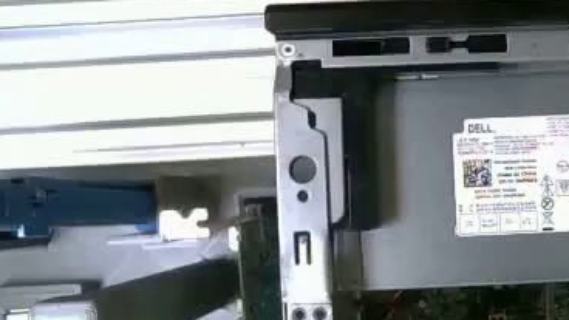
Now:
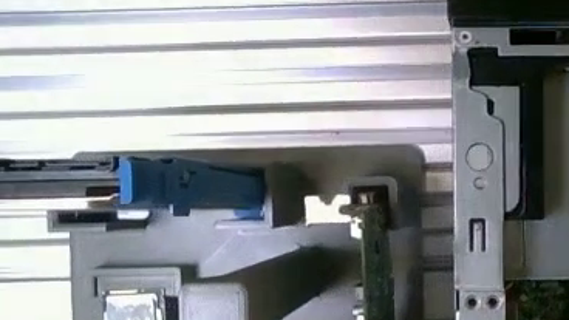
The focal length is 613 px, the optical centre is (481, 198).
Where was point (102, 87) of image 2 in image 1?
[1, 105]
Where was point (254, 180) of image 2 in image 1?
[142, 194]
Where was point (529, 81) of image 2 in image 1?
[353, 92]
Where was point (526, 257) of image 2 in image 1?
[364, 268]
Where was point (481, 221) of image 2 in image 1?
[306, 234]
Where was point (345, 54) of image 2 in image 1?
[243, 66]
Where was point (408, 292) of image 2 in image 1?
hidden
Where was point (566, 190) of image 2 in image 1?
[401, 200]
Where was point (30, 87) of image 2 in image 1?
out of view
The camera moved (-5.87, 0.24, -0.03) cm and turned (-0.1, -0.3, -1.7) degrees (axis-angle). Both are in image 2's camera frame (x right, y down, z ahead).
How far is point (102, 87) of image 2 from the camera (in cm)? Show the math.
Match in image 1: (1, 105)
Lens distortion: too large to triangulate
Depth: about 37.8 cm
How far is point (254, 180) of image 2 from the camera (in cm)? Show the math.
Match in image 1: (142, 194)
Lens distortion: small
Without the rotation = (142, 194) rotated by (0.1, 0.3, 1.7) degrees = (146, 183)
Parallax in x = 146 - 254 = -108 px
Pixels from centre = 146 - 481 = -335 px
Depth = (focal length * move right - pixels from centre * move ahead) / parallax = (613 * (-5.87) - (-335) * (-0.03)) / (-108) = (-3598.31 - 10.05) / (-108) = -3608.36 / (-108) = 33.4 cm
